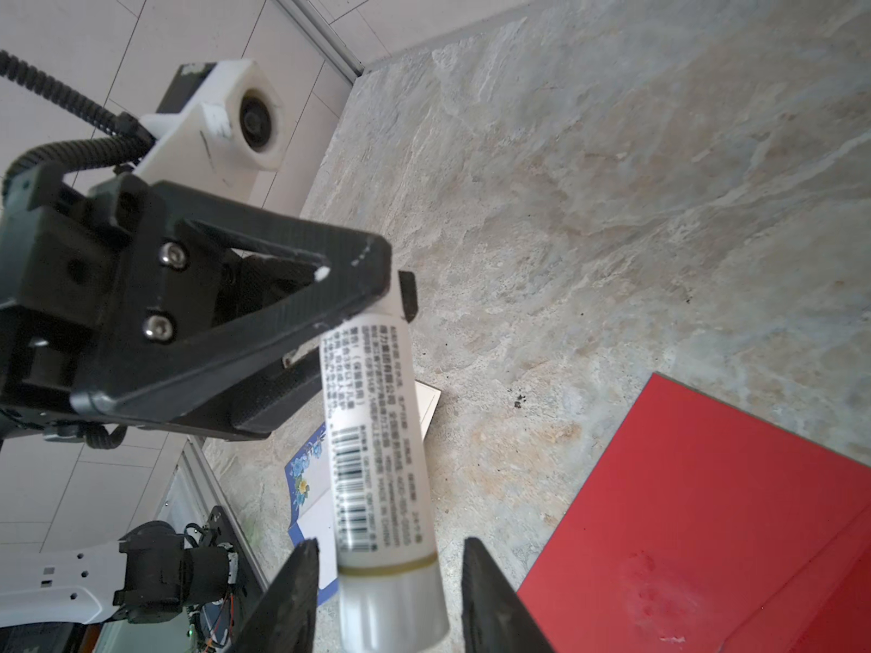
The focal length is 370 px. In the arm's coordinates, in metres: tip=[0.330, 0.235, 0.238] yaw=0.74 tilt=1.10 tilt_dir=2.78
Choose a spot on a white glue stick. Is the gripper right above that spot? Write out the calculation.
White glue stick: pixel (390, 583)
Spot straight below the gripper: (597, 549)
Gap right in the image ≈ 0.014 m, ignoring height (the point only appears left of the landing spot because of the viewpoint)
Gap up in the image ≈ -0.004 m
Image right, in the arm's axes = (cos(yaw), sin(yaw)) = (cos(0.74), sin(0.74)) = (0.738, 0.674)
Image up, in the arm's axes = (-sin(yaw), cos(yaw)) = (-0.674, 0.738)
Move = gap right × image right + gap up × image up = 0.014 × (0.738, 0.674) + (-0.004) × (-0.674, 0.738) = (0.013, 0.006) m
Goal = tip + move = (0.330, 0.235) + (0.013, 0.006) = (0.343, 0.241) m
Length of the move = √(0.013² + 0.006²) = 0.014 m
Lined up (within 0.02 m)? 0.014 < 0.02, so yes
